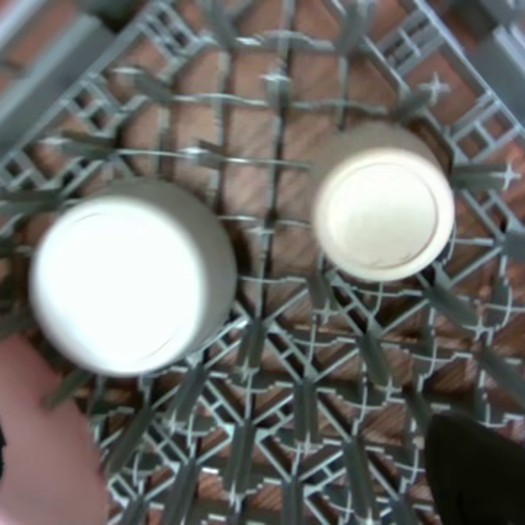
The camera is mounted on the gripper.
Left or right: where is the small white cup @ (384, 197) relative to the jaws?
right
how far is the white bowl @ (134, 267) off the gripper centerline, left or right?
That's 4.2 centimeters to the left.
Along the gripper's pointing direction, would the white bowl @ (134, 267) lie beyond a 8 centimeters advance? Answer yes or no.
yes
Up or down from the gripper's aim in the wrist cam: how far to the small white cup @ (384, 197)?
1.4 centimeters up.
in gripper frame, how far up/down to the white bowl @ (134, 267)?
It's 3.6 centimeters down.
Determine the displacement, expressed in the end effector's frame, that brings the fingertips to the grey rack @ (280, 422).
Go 4.6 centimeters to the right, 17.1 centimeters down and 18.5 centimeters forward.
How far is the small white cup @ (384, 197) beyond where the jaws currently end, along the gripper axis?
11.5 centimeters.
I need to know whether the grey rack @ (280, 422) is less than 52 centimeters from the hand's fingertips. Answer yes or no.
yes
